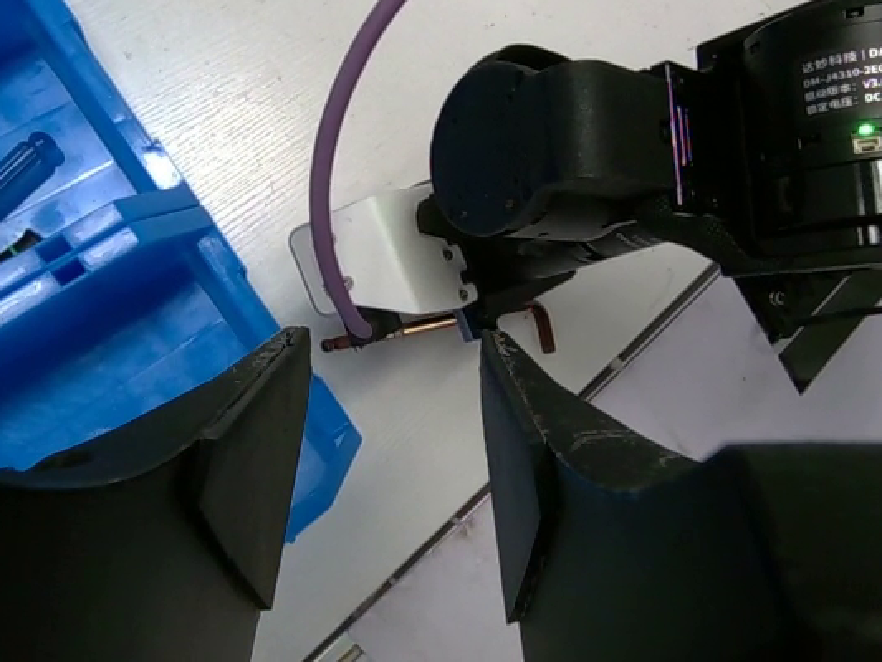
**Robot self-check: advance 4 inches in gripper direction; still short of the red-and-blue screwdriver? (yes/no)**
Yes.

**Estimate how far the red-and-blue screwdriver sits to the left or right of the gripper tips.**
Left by 8.1 inches.

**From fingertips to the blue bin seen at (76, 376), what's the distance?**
11.0 inches.

